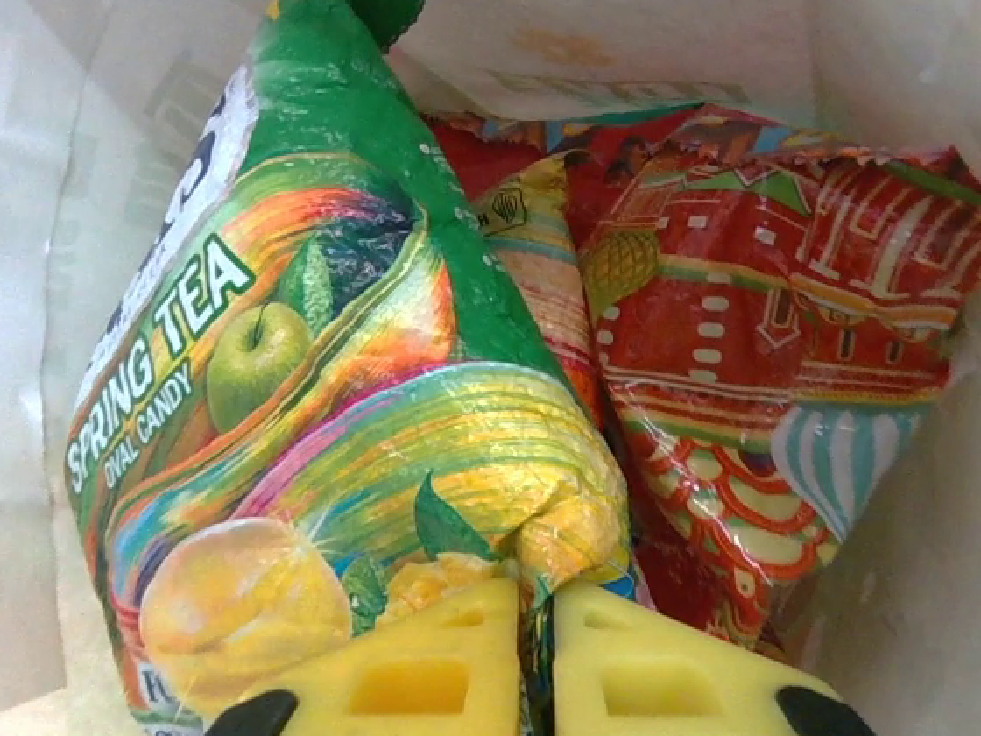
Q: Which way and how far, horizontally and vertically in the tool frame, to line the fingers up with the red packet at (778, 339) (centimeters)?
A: right by 3.9cm; up by 2.7cm
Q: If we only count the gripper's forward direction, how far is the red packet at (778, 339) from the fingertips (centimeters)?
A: 3.1cm
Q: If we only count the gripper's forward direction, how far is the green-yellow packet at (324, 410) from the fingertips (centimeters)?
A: 1.1cm
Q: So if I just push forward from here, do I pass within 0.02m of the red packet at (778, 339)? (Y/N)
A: N
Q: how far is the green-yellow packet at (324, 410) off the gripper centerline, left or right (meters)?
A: left by 0.028m
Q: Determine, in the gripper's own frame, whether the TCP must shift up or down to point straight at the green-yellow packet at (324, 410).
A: up
